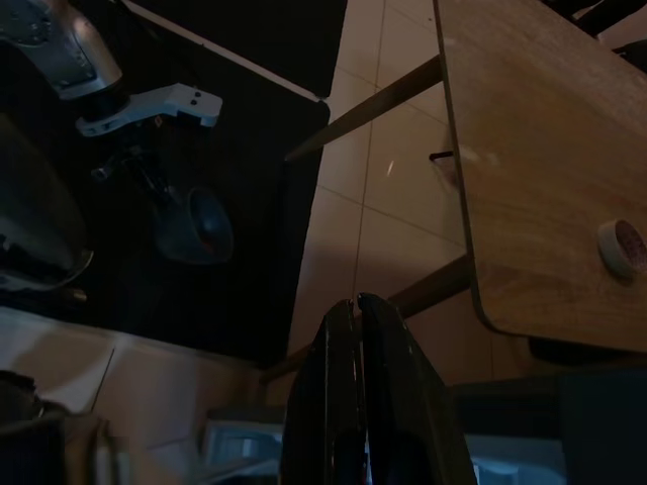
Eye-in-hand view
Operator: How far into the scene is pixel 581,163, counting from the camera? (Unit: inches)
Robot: 21.3in, roughly.
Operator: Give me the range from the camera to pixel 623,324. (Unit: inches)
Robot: Somewhere near 18.2in.
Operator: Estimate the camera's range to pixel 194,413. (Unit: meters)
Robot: I'd estimate 0.837m.
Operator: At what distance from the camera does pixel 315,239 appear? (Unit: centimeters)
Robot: 110.3cm from the camera.
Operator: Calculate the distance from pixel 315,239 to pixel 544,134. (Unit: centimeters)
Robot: Straight line: 67.0cm.
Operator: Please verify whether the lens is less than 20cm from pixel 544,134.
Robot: No.
